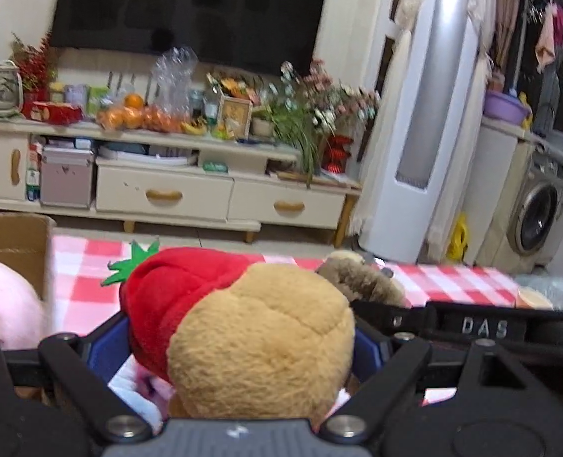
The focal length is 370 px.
<question>Which is nearer in depth, point (x=445, y=272) or point (x=338, y=44)?</question>
<answer>point (x=445, y=272)</answer>
<question>how about point (x=529, y=98), is it farther than 900 mm from the camera
(yes/no)</question>
<answer>yes</answer>
<question>Could you check if point (x=372, y=178) is closer to the camera than 2000 mm? (yes/no)</question>
<answer>yes</answer>
<question>Report the depth value at point (x=96, y=98). Answer in millimetres.</question>
<answer>1168 mm</answer>
<question>I want to know how far point (x=61, y=3) is from the camera. Answer in millimetres.</question>
<answer>1026 mm</answer>
<question>Depth estimate for point (x=459, y=9), please. Answer in millimetres.</question>
<answer>1174 mm</answer>
